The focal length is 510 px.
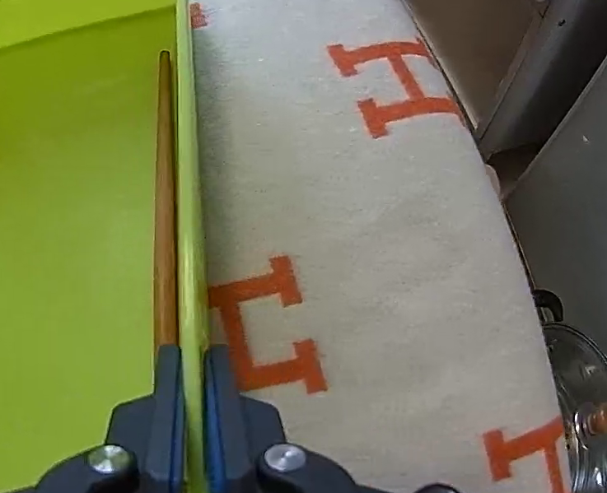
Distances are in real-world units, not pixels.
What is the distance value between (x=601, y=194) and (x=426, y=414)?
1.721 feet

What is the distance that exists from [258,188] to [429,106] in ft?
0.235

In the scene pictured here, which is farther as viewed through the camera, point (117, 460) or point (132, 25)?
point (132, 25)

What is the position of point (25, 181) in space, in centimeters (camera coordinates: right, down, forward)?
(-10.3, -2.4, 16.6)

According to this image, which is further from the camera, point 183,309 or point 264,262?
point 264,262

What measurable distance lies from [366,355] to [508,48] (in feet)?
2.029

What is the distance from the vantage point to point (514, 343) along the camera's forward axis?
153 mm

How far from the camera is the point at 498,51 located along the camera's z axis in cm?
64.6

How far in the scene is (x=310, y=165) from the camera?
17.2 centimetres

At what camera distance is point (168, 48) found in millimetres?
185

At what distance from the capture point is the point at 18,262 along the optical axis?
15.6cm

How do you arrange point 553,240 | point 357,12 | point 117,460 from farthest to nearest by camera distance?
point 553,240 > point 357,12 > point 117,460

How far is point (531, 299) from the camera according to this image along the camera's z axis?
0.159 m

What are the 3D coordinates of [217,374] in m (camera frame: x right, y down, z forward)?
(-0.018, 0.028, 0.104)

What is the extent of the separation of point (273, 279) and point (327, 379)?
3.6cm

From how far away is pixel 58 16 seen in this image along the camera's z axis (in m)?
0.182

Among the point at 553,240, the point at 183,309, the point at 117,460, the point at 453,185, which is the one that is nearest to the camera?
the point at 117,460

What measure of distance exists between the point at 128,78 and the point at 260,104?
5.4 centimetres

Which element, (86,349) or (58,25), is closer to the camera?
(86,349)

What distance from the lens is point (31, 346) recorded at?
148 mm

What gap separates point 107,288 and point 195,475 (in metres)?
0.081

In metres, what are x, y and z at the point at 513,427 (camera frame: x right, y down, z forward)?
(0.069, 0.057, 0.144)

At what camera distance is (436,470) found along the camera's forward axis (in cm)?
14.1
